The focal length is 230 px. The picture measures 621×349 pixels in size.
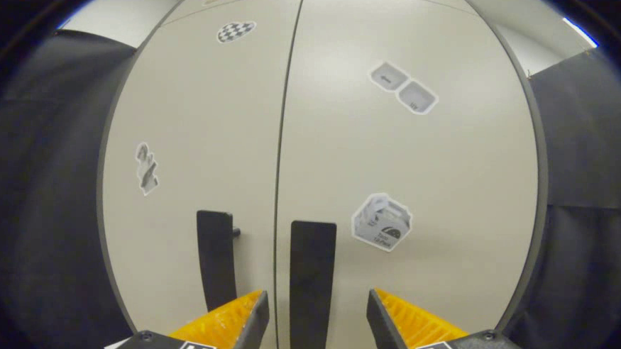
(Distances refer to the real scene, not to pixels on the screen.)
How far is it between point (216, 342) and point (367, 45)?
27.0cm

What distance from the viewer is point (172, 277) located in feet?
0.622

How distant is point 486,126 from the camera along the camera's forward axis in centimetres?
15.6

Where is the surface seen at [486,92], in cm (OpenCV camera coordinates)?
(16.7, -9.9, 15.9)

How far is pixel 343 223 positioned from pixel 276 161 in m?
0.077

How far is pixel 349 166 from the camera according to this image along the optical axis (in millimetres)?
172

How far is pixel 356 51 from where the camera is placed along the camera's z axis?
181mm

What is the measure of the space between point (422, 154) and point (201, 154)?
7.46 inches

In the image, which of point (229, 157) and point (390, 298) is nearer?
point (390, 298)

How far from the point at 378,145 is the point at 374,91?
0.175ft

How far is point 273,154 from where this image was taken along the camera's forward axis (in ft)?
0.600

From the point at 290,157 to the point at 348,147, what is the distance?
0.152 ft

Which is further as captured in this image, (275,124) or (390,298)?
(275,124)

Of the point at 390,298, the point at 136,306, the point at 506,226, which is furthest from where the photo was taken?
the point at 136,306

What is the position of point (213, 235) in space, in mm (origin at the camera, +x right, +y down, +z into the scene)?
(-73, 49, 153)

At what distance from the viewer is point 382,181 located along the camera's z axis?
0.549 feet

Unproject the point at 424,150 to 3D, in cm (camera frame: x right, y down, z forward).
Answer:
(9.0, -2.5, 16.4)

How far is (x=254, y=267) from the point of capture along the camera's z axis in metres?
0.179

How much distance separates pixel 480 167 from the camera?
0.155 meters

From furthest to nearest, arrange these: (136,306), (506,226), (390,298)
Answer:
(136,306) > (506,226) > (390,298)

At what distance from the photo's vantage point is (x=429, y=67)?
6.69 inches

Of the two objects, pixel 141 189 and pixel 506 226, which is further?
pixel 141 189

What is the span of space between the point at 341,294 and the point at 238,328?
104mm
